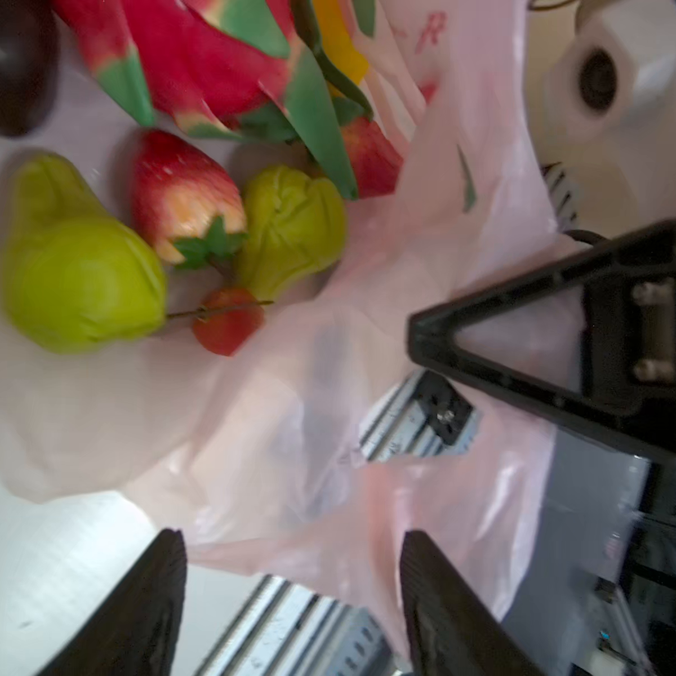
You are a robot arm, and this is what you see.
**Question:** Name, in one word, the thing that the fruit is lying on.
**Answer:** Bag

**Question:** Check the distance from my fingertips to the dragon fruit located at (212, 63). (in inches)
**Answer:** 6.7

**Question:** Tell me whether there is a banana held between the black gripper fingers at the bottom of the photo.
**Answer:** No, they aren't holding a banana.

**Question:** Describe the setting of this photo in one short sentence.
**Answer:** It looks like a robotics workspace with metal framing and a pale surface.

